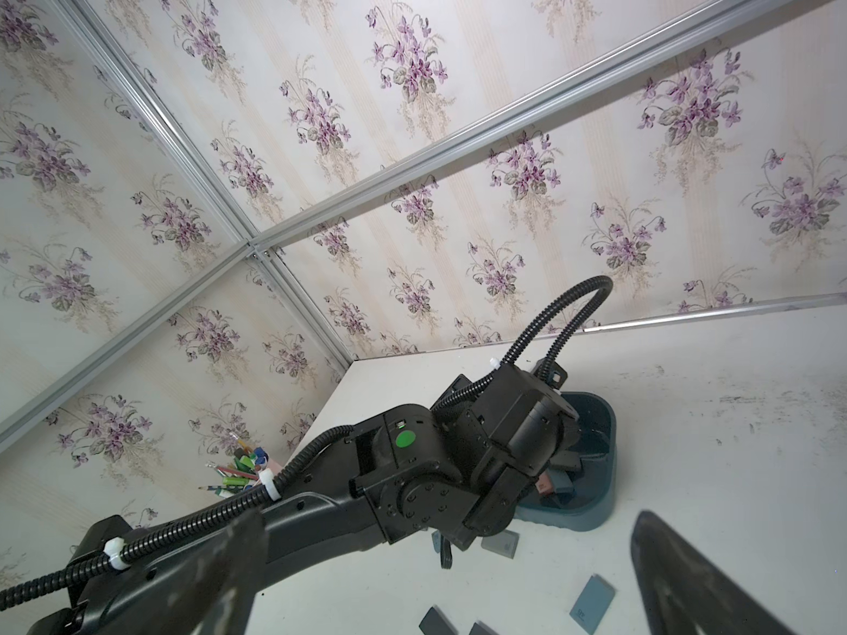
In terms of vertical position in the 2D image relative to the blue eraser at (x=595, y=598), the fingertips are further up.
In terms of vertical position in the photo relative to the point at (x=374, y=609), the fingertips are further up.
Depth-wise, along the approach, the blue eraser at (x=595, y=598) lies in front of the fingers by 16.1 centimetres.
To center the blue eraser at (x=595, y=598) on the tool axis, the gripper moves 16.0 centimetres to the right and 32.3 centimetres down.
